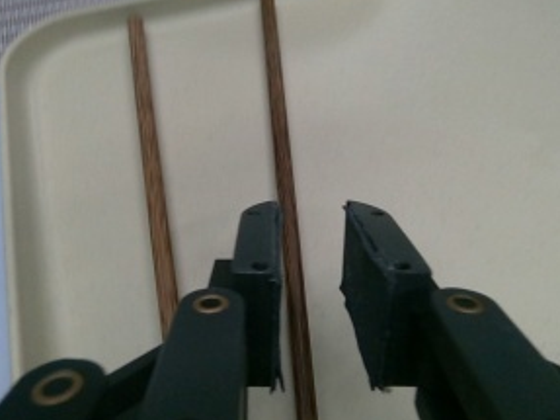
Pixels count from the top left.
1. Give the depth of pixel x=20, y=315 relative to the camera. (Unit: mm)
about 115 mm
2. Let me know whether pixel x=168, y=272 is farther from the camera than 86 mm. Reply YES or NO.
YES
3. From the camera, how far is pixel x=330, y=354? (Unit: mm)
about 123 mm
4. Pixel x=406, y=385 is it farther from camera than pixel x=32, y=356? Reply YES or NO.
NO
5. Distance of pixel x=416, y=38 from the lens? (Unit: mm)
about 200 mm
